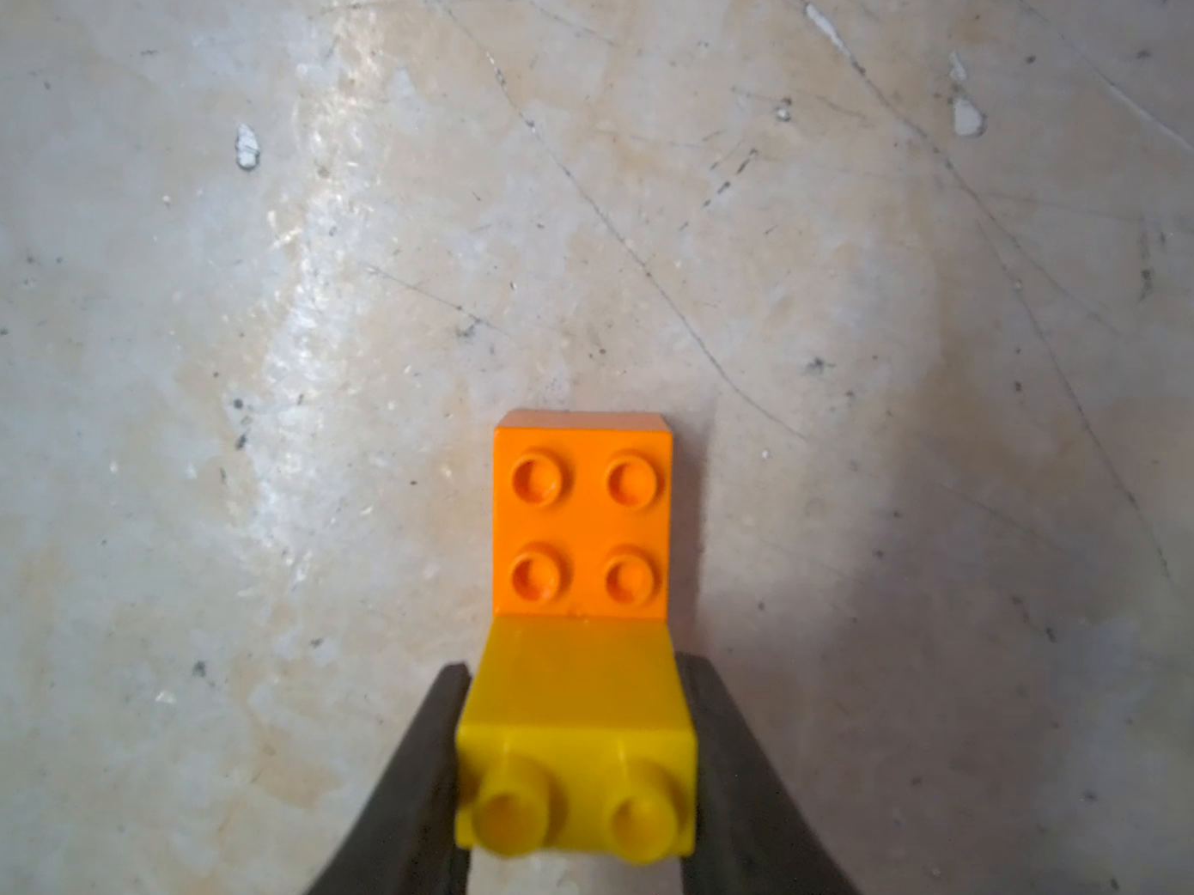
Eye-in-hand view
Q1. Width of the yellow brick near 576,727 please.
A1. About 3.2 cm

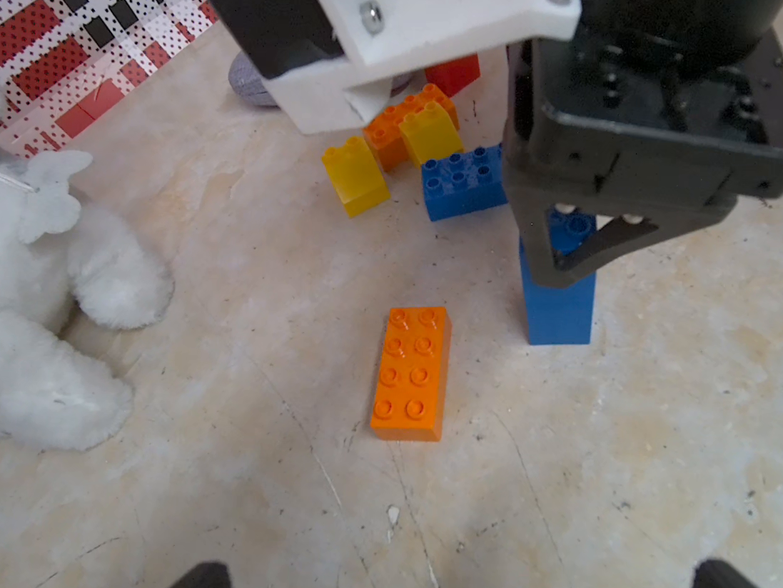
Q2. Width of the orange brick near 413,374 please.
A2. About 3.5 cm

